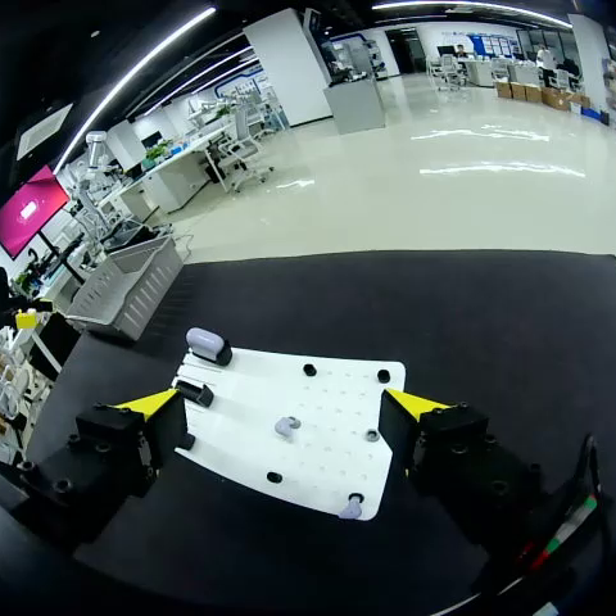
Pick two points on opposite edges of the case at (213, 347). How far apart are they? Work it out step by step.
Real size: about 6.1 cm
Edges: (186, 337), (232, 355)
Size in pixels = sqrt((232 - 186)^2 + (355 - 337)^2) = 49 px
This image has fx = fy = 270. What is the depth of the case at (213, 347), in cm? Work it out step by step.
Depth = focal length * real size / size in pixels = 270 * 6.1 / 49 = 33.6 cm
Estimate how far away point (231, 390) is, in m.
0.310
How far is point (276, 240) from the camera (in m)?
1.998
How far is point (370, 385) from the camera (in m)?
0.253
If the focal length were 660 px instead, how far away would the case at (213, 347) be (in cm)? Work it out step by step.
Depth = focal length * real size / size in pixels = 660 * 6.1 / 49 = 82.2 cm
